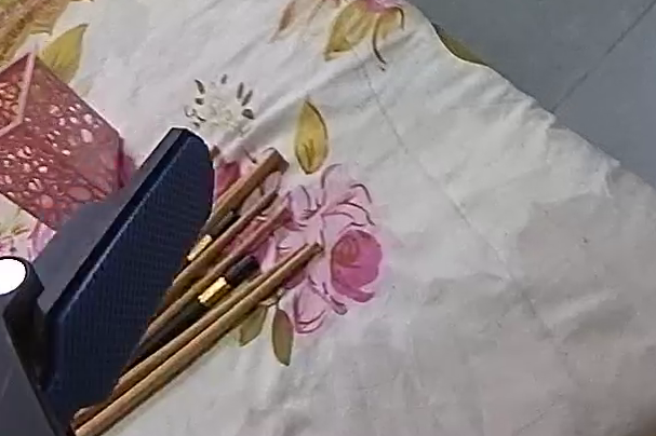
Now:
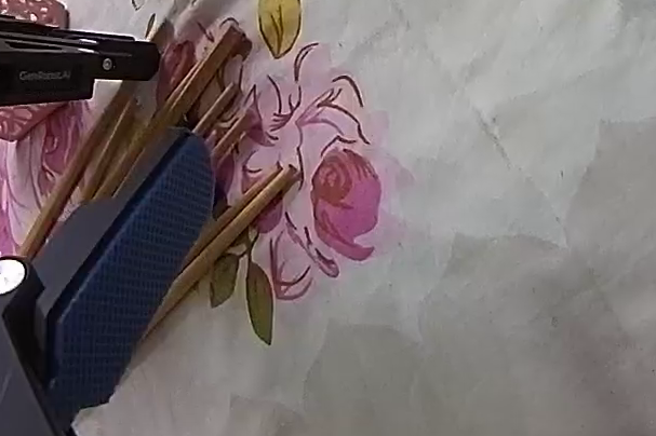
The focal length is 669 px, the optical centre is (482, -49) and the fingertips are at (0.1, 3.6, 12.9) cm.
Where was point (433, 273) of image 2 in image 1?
[416, 304]
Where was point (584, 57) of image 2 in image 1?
[522, 164]
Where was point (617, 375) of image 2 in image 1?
[542, 357]
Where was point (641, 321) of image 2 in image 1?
[557, 321]
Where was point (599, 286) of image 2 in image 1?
[529, 301]
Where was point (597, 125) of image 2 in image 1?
[529, 204]
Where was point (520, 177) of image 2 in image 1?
[479, 238]
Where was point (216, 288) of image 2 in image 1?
[246, 330]
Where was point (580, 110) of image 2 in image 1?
[519, 195]
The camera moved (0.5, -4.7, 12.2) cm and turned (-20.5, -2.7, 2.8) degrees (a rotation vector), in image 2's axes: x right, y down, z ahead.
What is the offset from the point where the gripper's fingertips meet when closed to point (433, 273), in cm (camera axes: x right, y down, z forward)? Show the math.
Match in image 1: (416, 304)
Lens distortion: too large to triangulate
Depth ~ 19.5 cm
Right of the camera ~ -1.5 cm
Down from the camera ~ 10.3 cm
From the fingertips = (right, down, depth) - fingertips = (-1.5, 10.3, 19.5) - (0.1, 3.6, 12.9) = (-1.6, 6.7, 6.6) cm
Between the fingers? no
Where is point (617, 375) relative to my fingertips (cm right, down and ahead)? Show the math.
Match in image 1: (542, 357)
Lens distortion: noticeable, but triangulation still works here
With the camera's turn undone = (542, 357) rotated by (20.5, 2.7, -2.8) degrees = (576, 76)
Shift in y = 76 - 375 = -299 px
Pixels from centre = 76 - (-49) = 125 px
Depth = (focal length * move down - pixels from centre * move ahead) / shift = (669 * (-4.7) - 125 * 12.2) / (-299) = (-3144.3 - 1525) / (-299) = -4669.3 / (-299) = 15.6 cm
Right of the camera ~ 3.8 cm
Down from the camera ~ 11.8 cm
From the fingertips = (right, down, depth) - fingertips = (3.8, 11.8, 15.6) - (0.1, 3.6, 12.9) = (3.7, 8.2, 2.7) cm
Between the fingers? no
